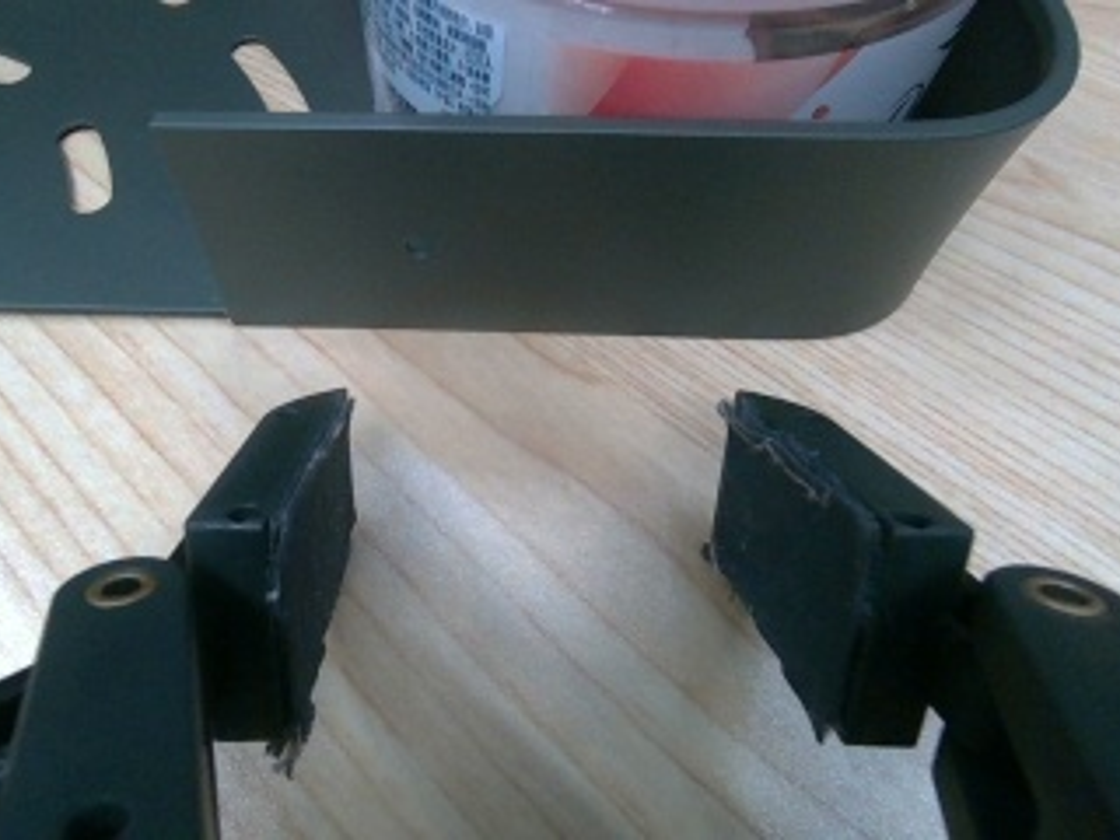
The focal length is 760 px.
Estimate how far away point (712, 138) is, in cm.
9.2
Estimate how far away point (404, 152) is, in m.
0.10
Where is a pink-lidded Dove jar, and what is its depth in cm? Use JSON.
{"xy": [666, 61], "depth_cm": 8.8}
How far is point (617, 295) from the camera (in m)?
0.12
